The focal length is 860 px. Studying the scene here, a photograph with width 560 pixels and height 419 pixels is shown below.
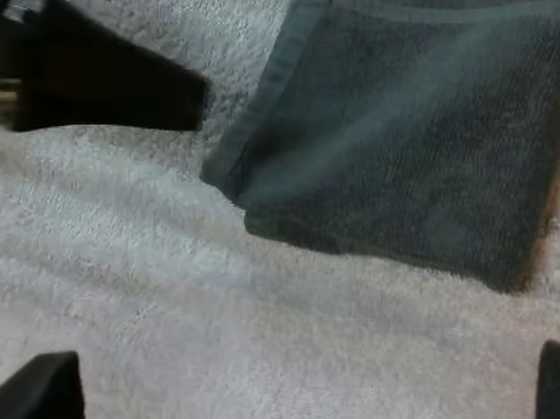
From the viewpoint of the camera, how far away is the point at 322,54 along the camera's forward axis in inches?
16.62

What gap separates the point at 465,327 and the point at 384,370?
0.041 metres

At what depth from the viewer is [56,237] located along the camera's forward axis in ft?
1.552

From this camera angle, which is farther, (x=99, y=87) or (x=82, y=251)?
(x=82, y=251)

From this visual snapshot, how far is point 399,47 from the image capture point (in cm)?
40.8

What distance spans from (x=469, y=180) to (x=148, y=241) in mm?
169

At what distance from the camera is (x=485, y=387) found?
37.3 cm

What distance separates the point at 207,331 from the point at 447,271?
12.1 cm

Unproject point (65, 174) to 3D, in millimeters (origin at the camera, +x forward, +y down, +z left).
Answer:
(479, -19, 120)

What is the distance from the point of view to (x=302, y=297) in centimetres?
41.2

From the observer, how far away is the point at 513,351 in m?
0.372

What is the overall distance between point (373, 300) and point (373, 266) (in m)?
0.016

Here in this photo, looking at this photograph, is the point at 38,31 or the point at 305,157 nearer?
the point at 38,31

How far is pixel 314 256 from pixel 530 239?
0.327 ft

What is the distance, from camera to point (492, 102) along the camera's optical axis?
1.262 feet

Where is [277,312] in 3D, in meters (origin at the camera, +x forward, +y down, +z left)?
(0.415, 0.049, 0.001)

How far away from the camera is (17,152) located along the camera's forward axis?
49.4 centimetres

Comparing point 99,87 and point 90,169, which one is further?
point 90,169

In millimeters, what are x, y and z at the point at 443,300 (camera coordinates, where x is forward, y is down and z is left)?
(387, 40, -72)

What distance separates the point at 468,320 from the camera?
0.381 meters

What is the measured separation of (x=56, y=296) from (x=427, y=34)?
237 mm
